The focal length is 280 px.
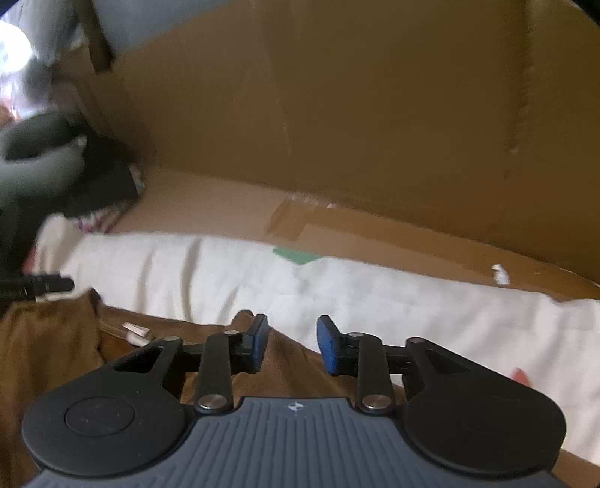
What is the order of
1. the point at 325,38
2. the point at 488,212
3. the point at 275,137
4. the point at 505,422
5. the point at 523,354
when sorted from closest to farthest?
the point at 505,422
the point at 523,354
the point at 325,38
the point at 488,212
the point at 275,137

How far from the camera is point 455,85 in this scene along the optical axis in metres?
0.143

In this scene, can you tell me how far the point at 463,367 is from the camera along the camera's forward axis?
0.068m

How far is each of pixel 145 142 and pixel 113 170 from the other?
0.079 m

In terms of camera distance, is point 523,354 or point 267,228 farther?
point 267,228

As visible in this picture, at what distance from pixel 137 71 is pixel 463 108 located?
0.425 m

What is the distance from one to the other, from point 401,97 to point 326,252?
0.492 feet

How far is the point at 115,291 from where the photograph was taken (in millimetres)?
244

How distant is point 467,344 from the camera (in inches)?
6.05

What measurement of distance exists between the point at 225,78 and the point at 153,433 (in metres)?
0.312

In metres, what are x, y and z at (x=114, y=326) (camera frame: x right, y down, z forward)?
(-0.164, 0.065, 0.210)

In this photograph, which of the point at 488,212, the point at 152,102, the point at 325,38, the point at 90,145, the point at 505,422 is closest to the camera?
the point at 505,422

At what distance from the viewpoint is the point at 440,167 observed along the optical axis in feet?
0.652

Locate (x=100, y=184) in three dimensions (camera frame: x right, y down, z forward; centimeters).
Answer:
(-34.3, -12.4, 39.4)

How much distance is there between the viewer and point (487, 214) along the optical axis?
197 millimetres

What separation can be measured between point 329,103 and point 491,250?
0.196 meters

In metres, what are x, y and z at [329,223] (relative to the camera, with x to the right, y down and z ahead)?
(0.034, -0.032, 0.278)

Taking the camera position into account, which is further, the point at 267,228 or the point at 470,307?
the point at 267,228

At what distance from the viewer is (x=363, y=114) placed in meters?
0.207

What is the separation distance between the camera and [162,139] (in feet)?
1.313

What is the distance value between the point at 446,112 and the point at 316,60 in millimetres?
112

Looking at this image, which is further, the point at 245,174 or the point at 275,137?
the point at 245,174

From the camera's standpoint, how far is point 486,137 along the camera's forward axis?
15.4 centimetres
